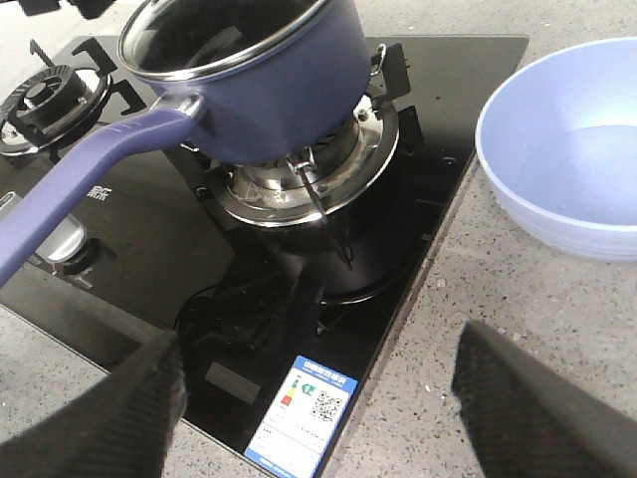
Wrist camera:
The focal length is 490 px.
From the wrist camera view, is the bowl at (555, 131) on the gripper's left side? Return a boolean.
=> false
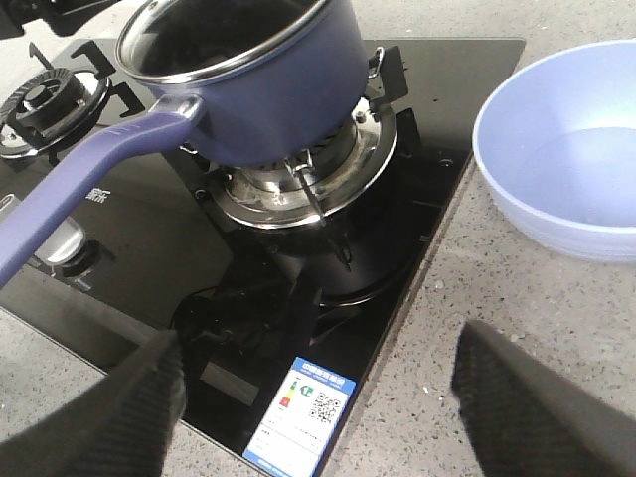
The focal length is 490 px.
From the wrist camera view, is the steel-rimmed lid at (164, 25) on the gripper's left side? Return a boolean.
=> true
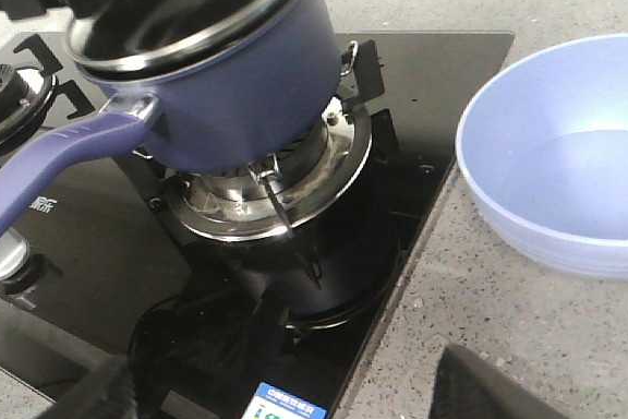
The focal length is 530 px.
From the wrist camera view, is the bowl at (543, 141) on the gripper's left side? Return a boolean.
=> false
